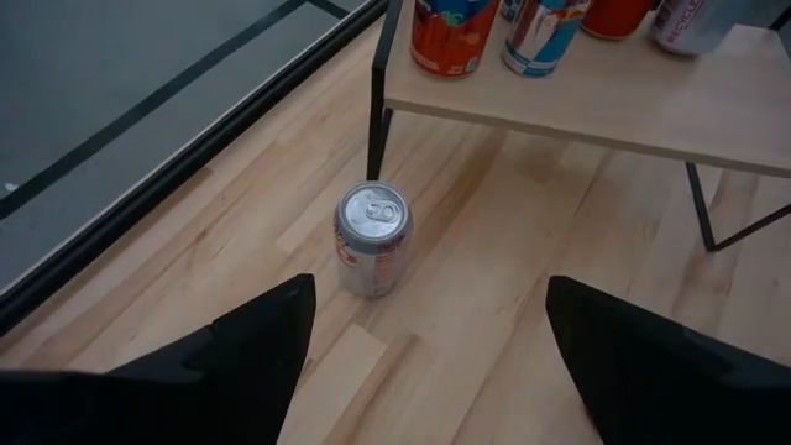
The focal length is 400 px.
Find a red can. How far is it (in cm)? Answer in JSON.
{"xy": [451, 22], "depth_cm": 30.2}
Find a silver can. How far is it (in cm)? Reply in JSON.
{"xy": [693, 22], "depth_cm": 36.5}
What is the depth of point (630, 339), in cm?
7.4
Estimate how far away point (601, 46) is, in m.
0.40
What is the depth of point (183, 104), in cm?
162.2
